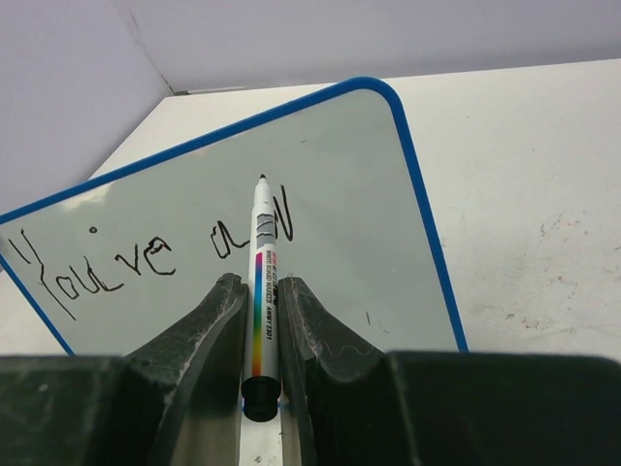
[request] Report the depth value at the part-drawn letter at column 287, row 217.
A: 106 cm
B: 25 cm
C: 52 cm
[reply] B: 25 cm
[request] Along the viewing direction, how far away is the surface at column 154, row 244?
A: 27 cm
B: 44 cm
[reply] A: 27 cm
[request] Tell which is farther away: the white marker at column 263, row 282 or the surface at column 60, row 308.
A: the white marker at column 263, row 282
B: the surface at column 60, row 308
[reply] B: the surface at column 60, row 308
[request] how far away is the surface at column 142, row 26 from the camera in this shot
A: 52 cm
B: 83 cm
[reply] B: 83 cm
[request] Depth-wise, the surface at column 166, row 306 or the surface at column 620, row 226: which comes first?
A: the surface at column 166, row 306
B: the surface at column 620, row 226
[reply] A: the surface at column 166, row 306
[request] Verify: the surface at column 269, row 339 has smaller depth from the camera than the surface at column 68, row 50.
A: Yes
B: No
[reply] A: Yes
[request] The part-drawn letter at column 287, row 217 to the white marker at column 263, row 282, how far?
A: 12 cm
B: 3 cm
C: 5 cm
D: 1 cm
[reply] A: 12 cm
